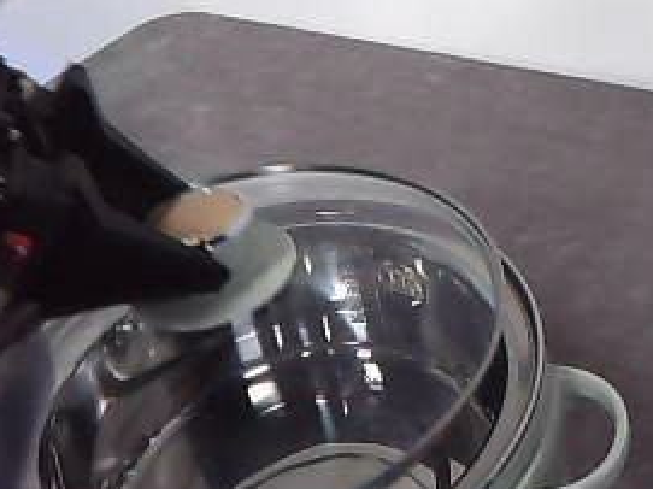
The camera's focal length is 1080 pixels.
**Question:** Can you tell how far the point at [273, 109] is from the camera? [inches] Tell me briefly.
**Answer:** Looks like 36.2 inches.

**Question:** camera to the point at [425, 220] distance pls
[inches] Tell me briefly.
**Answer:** Roughly 20.7 inches from the viewpoint.

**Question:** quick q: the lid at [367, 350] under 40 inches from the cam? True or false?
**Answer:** true

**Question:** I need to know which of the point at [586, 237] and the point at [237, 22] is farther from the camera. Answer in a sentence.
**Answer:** The point at [237, 22] is the more distant one.

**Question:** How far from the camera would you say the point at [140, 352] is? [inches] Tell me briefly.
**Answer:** 21.1 inches from the camera.

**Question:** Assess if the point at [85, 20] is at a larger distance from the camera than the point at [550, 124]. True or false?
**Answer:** true

